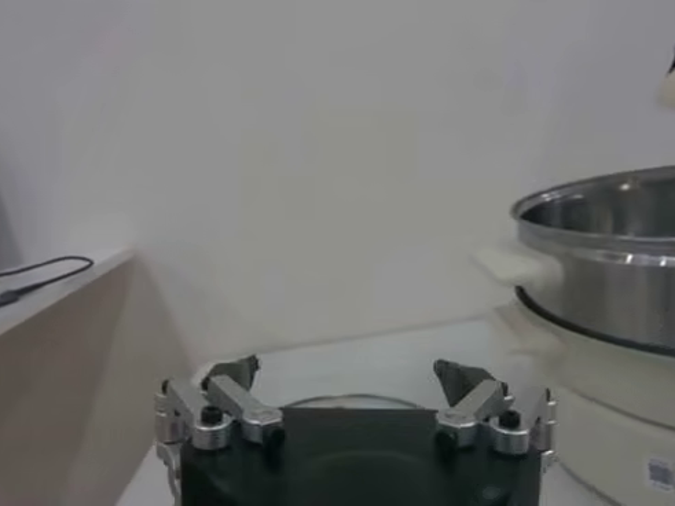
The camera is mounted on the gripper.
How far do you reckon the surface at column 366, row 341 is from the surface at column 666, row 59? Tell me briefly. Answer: ~56.3 cm
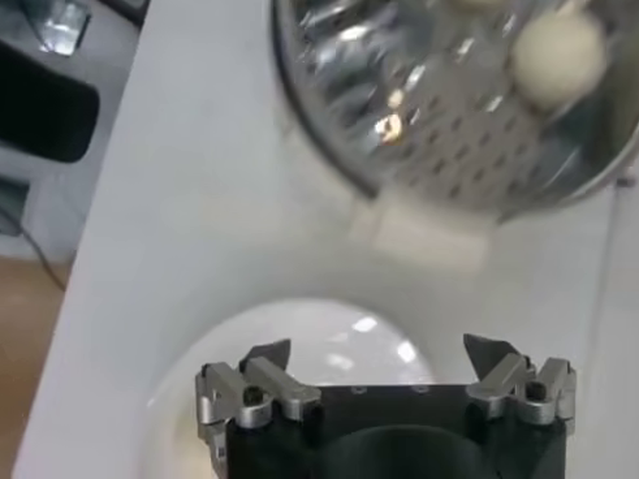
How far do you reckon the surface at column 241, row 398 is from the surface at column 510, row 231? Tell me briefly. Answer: ~43.5 cm
